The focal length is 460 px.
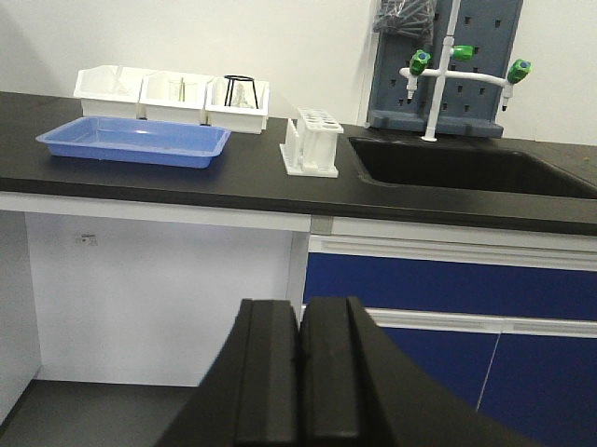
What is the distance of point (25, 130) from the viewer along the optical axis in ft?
3.278

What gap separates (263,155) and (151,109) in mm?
360

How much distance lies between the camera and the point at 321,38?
4.503 feet

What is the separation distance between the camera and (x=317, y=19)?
1.352 metres

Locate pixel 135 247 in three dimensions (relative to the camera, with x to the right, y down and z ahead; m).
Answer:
(-0.412, 0.097, 1.177)

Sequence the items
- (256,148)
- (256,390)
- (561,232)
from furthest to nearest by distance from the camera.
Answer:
1. (256,148)
2. (561,232)
3. (256,390)

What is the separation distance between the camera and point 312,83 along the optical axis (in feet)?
4.653

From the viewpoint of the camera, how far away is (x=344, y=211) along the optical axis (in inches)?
30.32

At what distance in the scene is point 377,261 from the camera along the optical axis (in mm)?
824

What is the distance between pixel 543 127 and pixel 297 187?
1090 mm

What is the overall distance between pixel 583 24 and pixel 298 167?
1.109 metres

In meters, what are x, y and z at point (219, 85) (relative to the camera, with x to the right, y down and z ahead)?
(-0.211, -0.339, 1.251)

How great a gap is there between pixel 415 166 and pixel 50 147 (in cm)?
90.0

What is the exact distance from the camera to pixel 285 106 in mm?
1441

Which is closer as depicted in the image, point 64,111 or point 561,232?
point 561,232

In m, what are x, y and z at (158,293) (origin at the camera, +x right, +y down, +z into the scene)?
(-0.370, 0.226, 1.227)

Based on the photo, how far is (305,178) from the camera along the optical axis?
34.34 inches

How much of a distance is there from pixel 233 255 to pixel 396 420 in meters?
1.148

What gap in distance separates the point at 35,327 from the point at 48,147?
1.980 ft

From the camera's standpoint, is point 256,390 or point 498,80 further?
point 498,80

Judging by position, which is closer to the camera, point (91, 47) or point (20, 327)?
point (20, 327)

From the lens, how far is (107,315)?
48.97 inches

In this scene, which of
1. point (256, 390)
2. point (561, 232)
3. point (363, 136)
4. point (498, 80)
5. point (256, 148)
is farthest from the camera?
point (363, 136)
